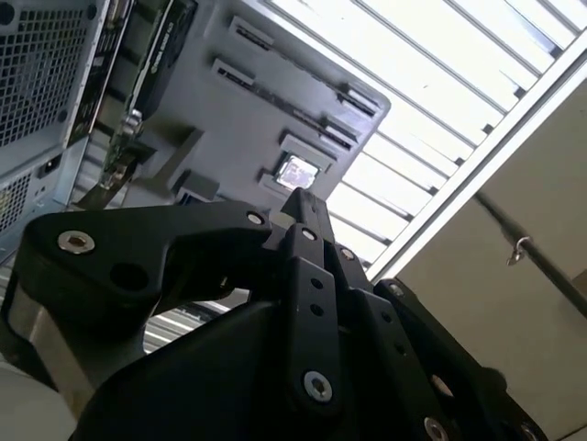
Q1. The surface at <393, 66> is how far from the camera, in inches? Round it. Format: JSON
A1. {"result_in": 13}

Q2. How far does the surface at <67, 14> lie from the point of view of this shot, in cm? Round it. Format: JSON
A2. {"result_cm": 22}

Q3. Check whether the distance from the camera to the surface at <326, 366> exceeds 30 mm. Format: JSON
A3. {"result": true}

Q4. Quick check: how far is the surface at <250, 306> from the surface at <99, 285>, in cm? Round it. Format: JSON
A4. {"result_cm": 3}

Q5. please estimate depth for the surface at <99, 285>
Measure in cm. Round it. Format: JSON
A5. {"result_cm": 6}

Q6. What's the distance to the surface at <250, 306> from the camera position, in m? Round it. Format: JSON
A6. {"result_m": 0.09}

